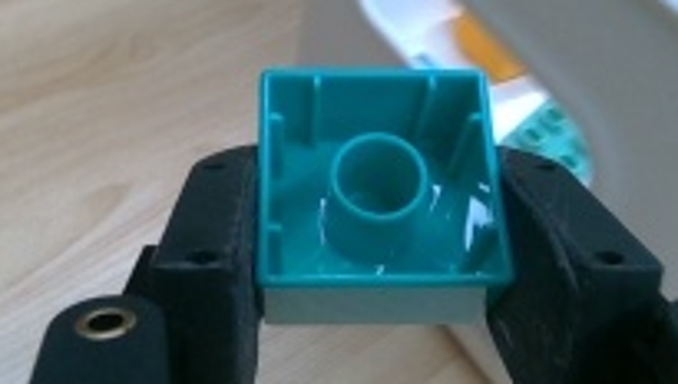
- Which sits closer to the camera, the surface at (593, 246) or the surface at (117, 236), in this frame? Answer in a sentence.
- I'd say the surface at (593, 246).
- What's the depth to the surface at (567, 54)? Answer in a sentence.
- The surface at (567, 54) sits about 140 mm away.
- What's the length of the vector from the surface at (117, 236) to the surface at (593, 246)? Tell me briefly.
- Looks like 191 mm.
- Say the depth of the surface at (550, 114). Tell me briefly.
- Somewhere near 280 mm.
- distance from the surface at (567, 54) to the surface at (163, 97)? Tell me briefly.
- About 177 mm.
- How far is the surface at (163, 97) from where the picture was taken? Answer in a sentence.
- The surface at (163, 97) sits about 276 mm away.
